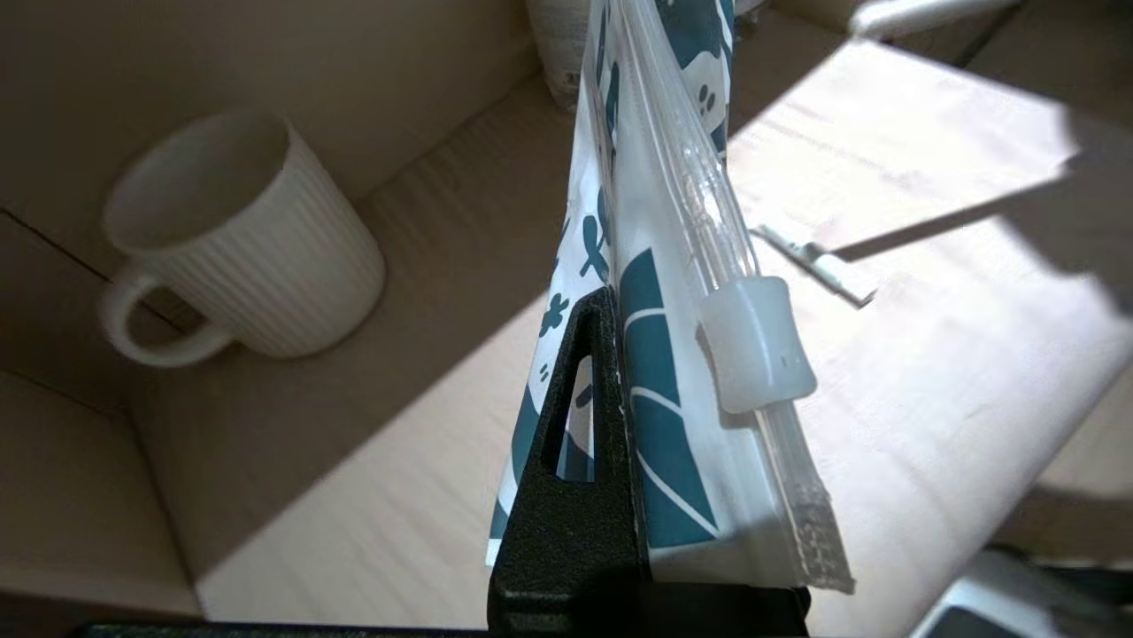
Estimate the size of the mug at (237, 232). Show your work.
Actual size ≈ 11.5 cm
Edge pixels: (227, 113), (247, 347)
Apparent size = √((247 - 227)² + (347 - 113)²) = 235 px
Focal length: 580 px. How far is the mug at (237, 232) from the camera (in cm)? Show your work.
Distance from the camera = focal length · actual size / apparent size = 580 · 11.5 / 235 = 28.4 cm
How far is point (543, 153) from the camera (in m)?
0.352
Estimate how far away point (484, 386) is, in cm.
26.8
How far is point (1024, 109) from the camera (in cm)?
29.7
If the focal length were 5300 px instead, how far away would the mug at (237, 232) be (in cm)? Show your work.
Distance from the camera = focal length · actual size / apparent size = 5300 · 11.5 / 235 = 259.4 cm
